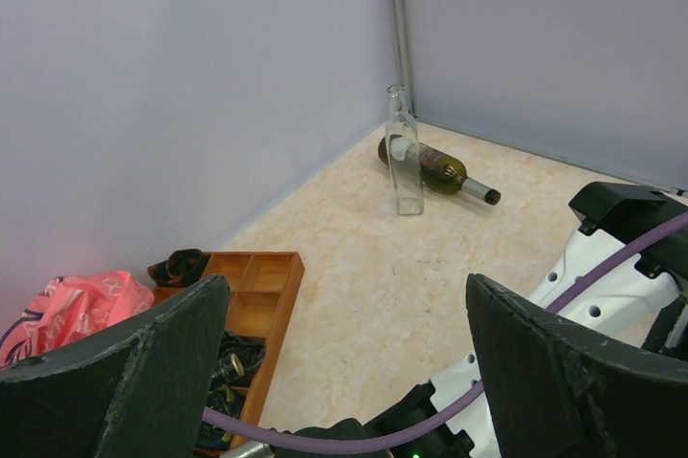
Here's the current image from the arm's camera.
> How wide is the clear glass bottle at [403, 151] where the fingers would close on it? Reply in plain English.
The span of the clear glass bottle at [403, 151] from edge to edge is 5.8 centimetres.
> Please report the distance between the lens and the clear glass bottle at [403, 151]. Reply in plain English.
The distance between the lens and the clear glass bottle at [403, 151] is 73.4 centimetres.
